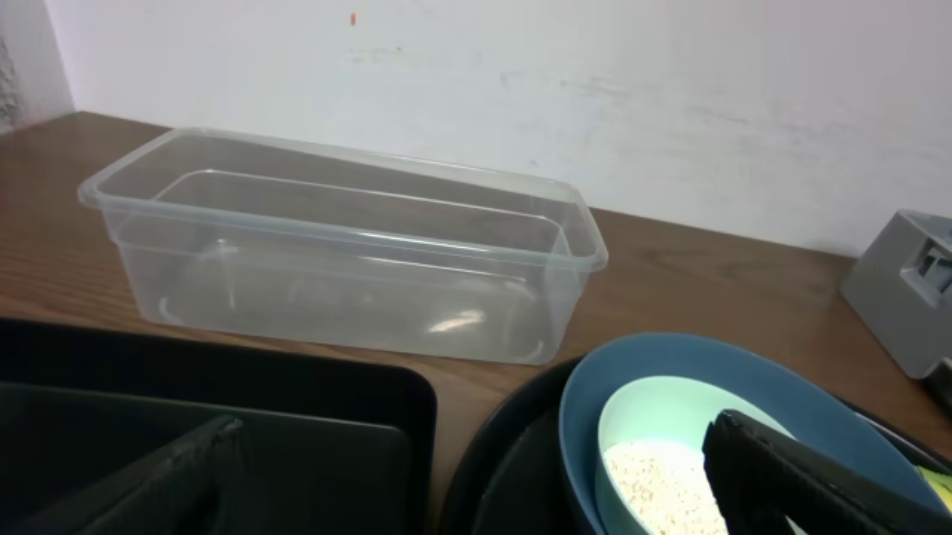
### Need the left-right offset of the black rectangular tray @ x=223, y=401 wrt the fingertips.
Should be 6 inches left.

### Side of the bowl @ x=653, y=424 with respect to the end effector: left or right?
Confirmed: right.

### What's the distance from my viewpoint to the bowl @ x=653, y=424?
Its depth is about 11 inches.

### What forward distance along the approach axis separates the fingertips from the black rectangular tray @ x=223, y=401?
It's 6 inches.

